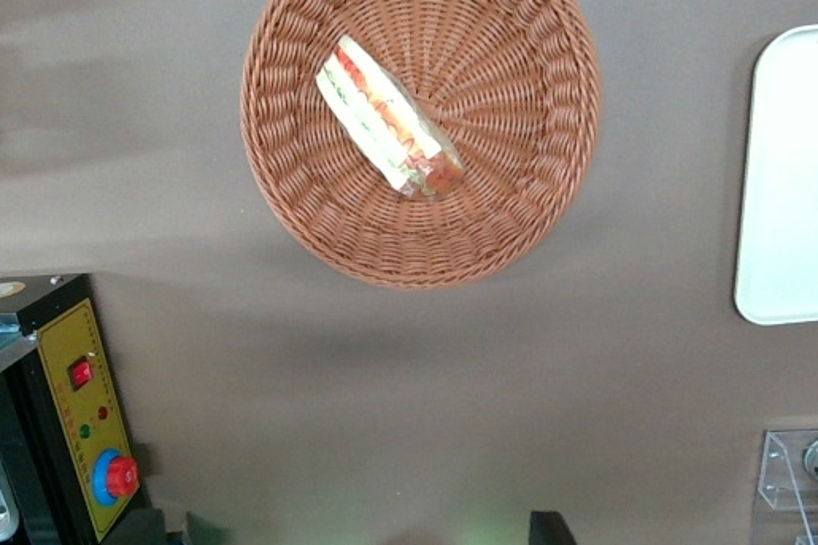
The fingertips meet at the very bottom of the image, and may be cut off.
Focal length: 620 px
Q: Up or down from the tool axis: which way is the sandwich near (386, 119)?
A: Up.
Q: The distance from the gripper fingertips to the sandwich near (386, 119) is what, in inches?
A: 14.2 inches.
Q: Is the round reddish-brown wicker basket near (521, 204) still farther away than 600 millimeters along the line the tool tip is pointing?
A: No.
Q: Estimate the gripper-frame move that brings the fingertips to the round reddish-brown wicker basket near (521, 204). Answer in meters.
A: Right by 0.125 meters, up by 0.092 meters, forward by 0.406 meters.
